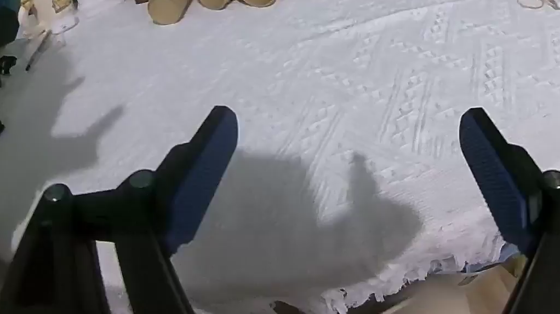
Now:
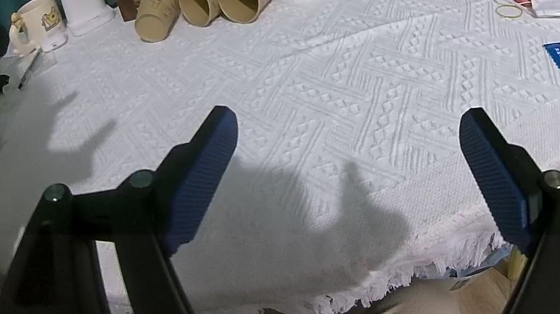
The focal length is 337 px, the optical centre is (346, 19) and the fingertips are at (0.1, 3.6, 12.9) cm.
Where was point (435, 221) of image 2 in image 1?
[462, 212]
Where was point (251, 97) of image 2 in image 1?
[269, 80]
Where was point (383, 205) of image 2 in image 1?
[406, 195]
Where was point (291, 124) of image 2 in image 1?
[310, 109]
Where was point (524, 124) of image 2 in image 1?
[548, 116]
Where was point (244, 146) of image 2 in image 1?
[260, 132]
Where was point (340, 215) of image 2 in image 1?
[361, 204]
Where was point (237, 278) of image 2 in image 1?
[249, 270]
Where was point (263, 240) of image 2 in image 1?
[279, 230]
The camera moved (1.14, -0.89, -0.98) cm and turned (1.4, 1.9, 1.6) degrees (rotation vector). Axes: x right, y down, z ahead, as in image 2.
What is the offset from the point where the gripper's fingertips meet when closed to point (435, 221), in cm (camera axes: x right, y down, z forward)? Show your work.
Same point in image 1: (462, 212)
Lens distortion: too large to triangulate
Depth by eye ~ 20.0 cm
Right of the camera ~ 6.3 cm
Down from the camera ~ 14.2 cm
From the fingertips = (right, down, depth) - fingertips = (6.3, 14.2, 20.0) - (0.1, 3.6, 12.9) = (6.2, 10.6, 7.1) cm
Would the fingertips close on that exact spot? no
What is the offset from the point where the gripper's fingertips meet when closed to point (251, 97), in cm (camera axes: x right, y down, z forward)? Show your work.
Same point in image 1: (269, 80)
Lens distortion: small
With the camera's turn undone = (269, 80) rotated by (-1.4, -1.9, -1.6) degrees = (259, 91)
Disparity in x = 259 - 251 = 8 px, too small to triangulate
Depth by eye ~ 34.2 cm
Right of the camera ~ -10.0 cm
Down from the camera ~ 8.3 cm
From the fingertips = (right, down, depth) - fingertips = (-10.0, 8.3, 34.2) - (0.1, 3.6, 12.9) = (-10.1, 4.7, 21.3) cm
Would the fingertips close on that exact spot? no
